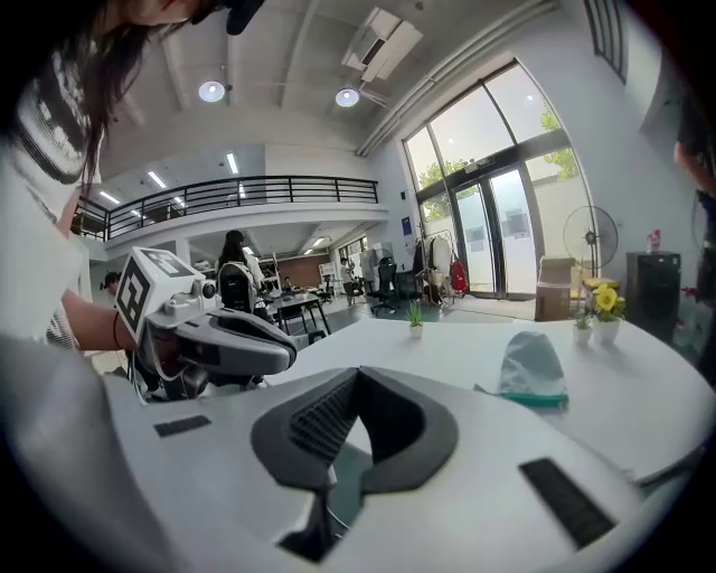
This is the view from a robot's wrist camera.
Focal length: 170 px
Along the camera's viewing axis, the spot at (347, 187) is 14 ft out.
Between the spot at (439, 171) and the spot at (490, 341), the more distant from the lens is the spot at (439, 171).
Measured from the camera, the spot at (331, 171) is 14 ft away.
